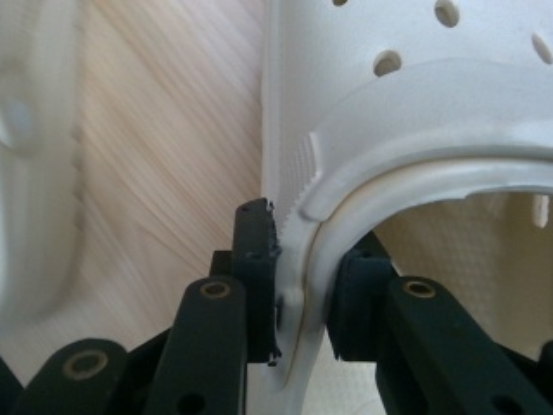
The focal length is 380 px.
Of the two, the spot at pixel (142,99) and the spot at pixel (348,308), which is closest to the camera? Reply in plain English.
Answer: Checking the spot at pixel (142,99) against the spot at pixel (348,308), the one with less depth is the spot at pixel (348,308).
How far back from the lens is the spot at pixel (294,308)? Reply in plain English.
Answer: The range from the camera to the spot at pixel (294,308) is 86mm.
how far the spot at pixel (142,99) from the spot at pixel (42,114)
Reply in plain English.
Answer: Between the spot at pixel (142,99) and the spot at pixel (42,114), the distance is 52mm.
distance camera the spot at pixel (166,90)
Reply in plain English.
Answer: The camera is separated from the spot at pixel (166,90) by 205mm.
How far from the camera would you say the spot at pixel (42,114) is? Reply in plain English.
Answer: The estimated depth of the spot at pixel (42,114) from the camera is 171mm.
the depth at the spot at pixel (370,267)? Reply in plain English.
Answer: From the viewpoint of this photo, the spot at pixel (370,267) is 79mm away.
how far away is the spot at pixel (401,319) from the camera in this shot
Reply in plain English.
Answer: In camera coordinates, the spot at pixel (401,319) has a depth of 68mm.
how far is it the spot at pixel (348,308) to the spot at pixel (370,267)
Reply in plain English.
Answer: The spot at pixel (348,308) and the spot at pixel (370,267) are 10mm apart.
